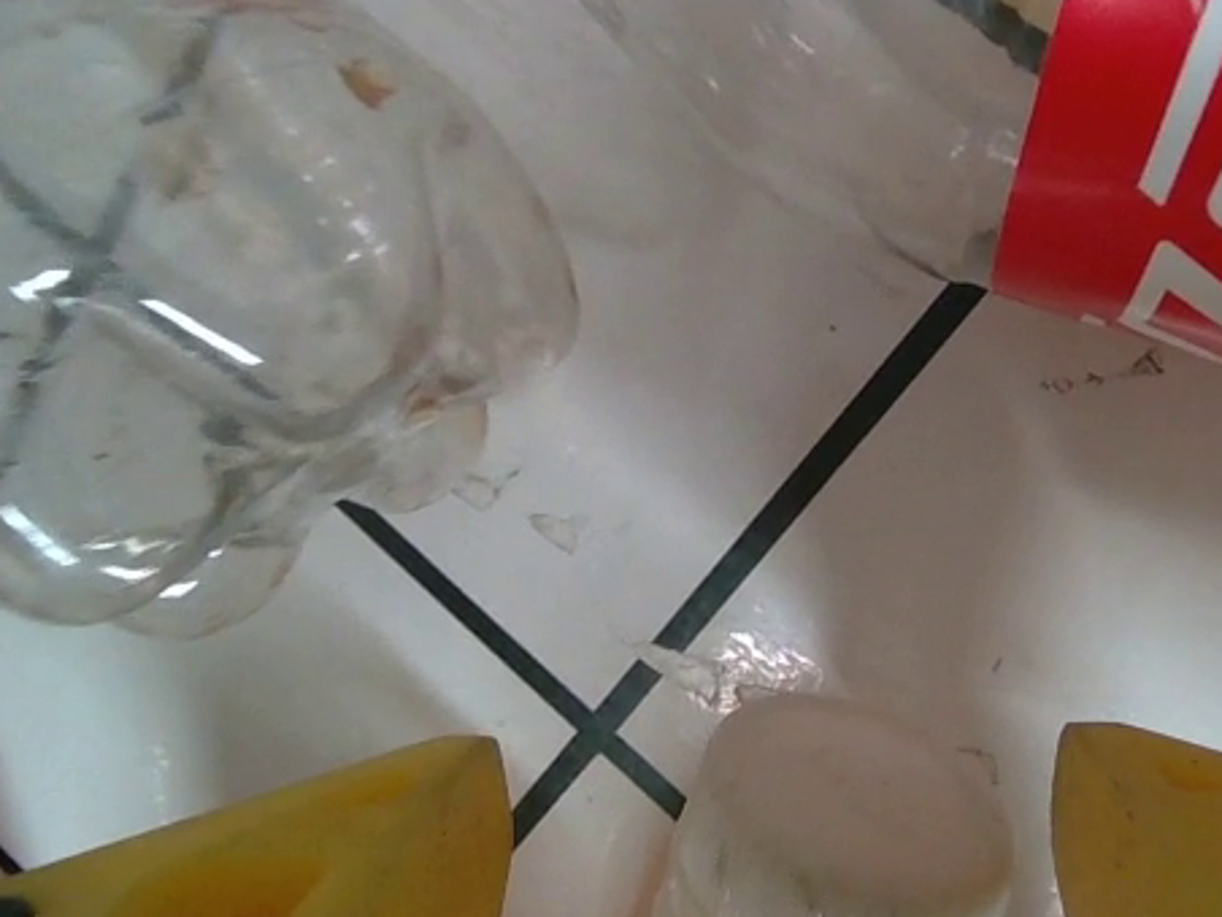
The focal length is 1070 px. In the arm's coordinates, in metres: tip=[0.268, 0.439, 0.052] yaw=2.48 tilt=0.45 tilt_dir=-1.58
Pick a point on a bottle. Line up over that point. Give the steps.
Bottle: pixel (223, 266)
Going straight down, the gripper lands at: (863, 643)
Error right in the image ≈ -0.036 m
Error up in the image ≈ 0.047 m
Image right, in the arm's axes = (cos(yaw), sin(yaw)) = (cos(2.48), sin(2.48)) = (-0.789, 0.614)
Image up, in the arm's axes = (-sin(yaw), cos(yaw)) = (-0.614, -0.789)
Move = error right * image right + error up * image up = -0.036 * (-0.789, 0.614) + 0.047 * (-0.614, -0.789) = (0.000, -0.059) m
Goal = tip + move = (0.268, 0.439) + (0.000, -0.059) = (0.268, 0.380) m
Length of the move = sqrt(0.000^2 + (-0.059)^2) = 0.059 m
Lined up before the move (within 0.02 m)? 0.059 >= 0.02, so no
